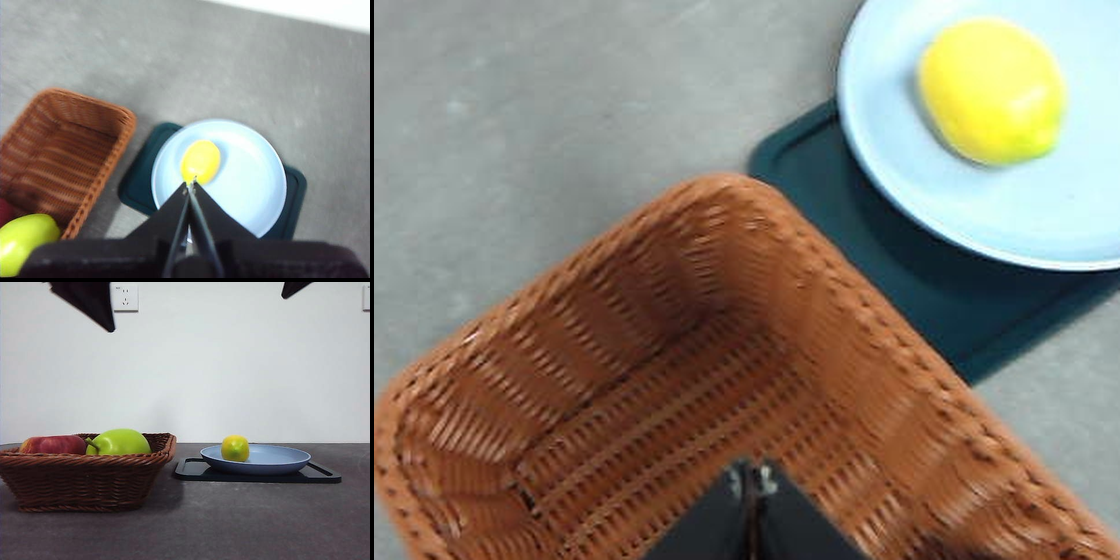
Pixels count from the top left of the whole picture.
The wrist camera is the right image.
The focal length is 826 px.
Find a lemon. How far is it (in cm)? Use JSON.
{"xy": [993, 92], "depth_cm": 37.7}
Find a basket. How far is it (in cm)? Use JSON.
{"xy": [614, 411], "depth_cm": 38.0}
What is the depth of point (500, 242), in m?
0.442
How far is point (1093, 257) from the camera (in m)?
0.375
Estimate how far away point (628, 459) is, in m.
0.370
